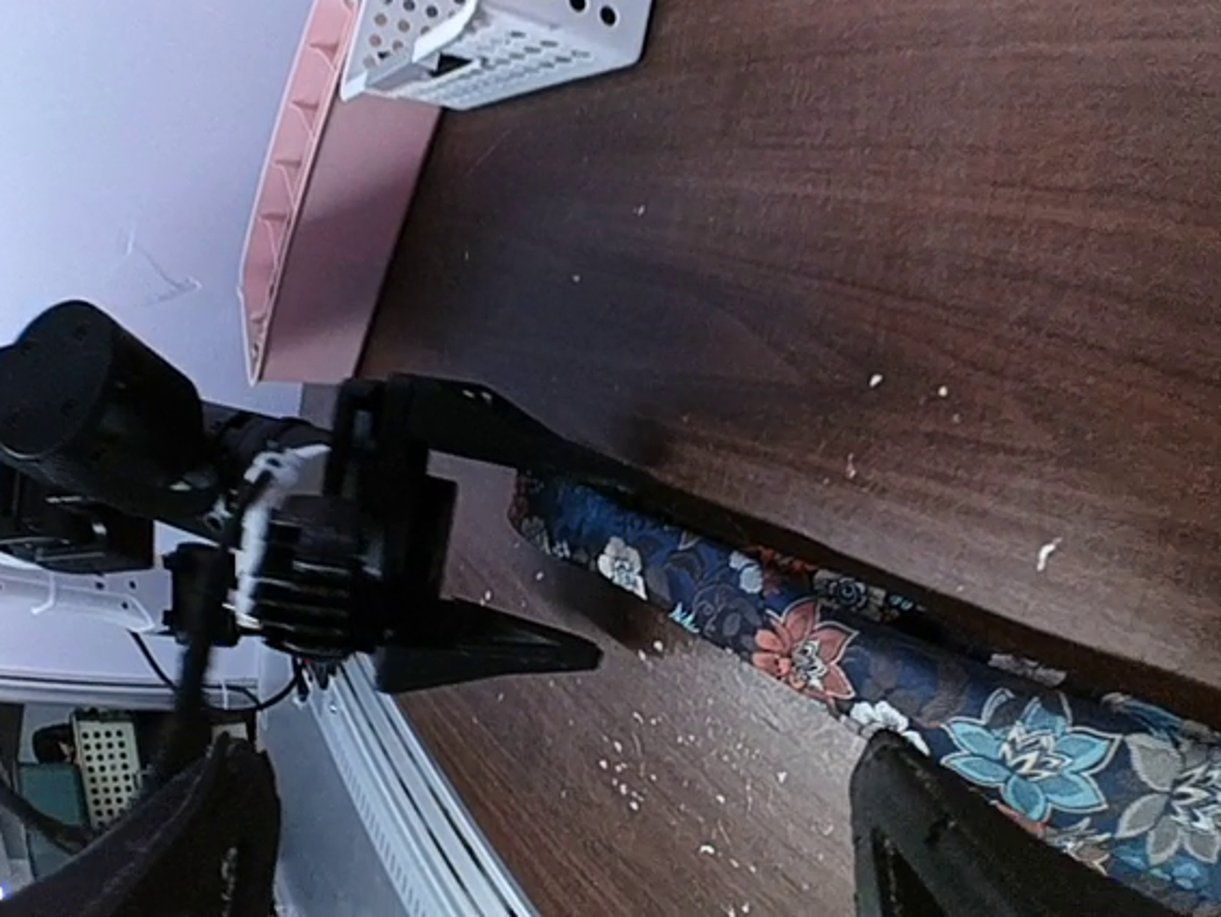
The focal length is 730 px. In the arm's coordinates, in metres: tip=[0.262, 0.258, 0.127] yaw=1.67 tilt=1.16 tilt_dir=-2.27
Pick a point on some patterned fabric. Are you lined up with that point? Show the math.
Patterned fabric: at (1120, 782)
Going straight down, the gripper lands at: (924, 698)
Offset right in the image ~ 0.046 m
Offset up in the image ~ -0.020 m
Image right, in the arm's axes = (cos(yaw), sin(yaw)) = (cos(1.67), sin(1.67)) = (-0.099, 0.995)
Image up, in the arm's axes = (-sin(yaw), cos(yaw)) = (-0.995, -0.099)
Move = offset right * image right + offset up * image up = 0.046 * (-0.099, 0.995) + (-0.020) * (-0.995, -0.099) = (0.015, 0.048) m
Target = tip + move = (0.262, 0.258) + (0.015, 0.048) = (0.277, 0.306) m
Distance to move = sqrt(0.015**2 + 0.048**2) = 0.050 m
Lined up (within 0.02 m)? 0.050 >= 0.02, so no
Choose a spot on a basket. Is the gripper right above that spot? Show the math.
Basket: at (553, 11)
Going straight down, the gripper lands at: (924, 698)
Offset right in the image ~ -0.082 m
Offset up in the image ~ 0.245 m
Image right, in the arm's axes = (cos(yaw), sin(yaw)) = (cos(1.67), sin(1.67)) = (-0.099, 0.995)
Image up, in the arm's axes = (-sin(yaw), cos(yaw)) = (-0.995, -0.099)
Move = offset right * image right + offset up * image up = -0.082 * (-0.099, 0.995) + 0.245 * (-0.995, -0.099) = (-0.236, -0.106) m
Target = tip + move = (0.262, 0.258) + (-0.236, -0.106) = (0.026, 0.152) m
Distance to move = sqrt((-0.236)**2 + (-0.106)**2) = 0.259 m
Lined up (within 0.02 m)? 0.259 >= 0.02, so no
